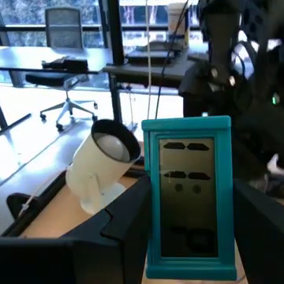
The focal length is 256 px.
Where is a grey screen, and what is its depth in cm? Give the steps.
Location: (189, 189)
Endpoints: (187, 139), (189, 256)
Span in the image = √((189 − 187)² + (256 − 139)²) = 117 px
Actual span ≈ 4.6 cm
Distance = focal length × actual span / span in the image = 256 × 4.6 / 117 = 10.1 cm
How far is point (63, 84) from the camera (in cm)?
246.6
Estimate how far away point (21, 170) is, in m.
2.10
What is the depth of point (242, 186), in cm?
9.6
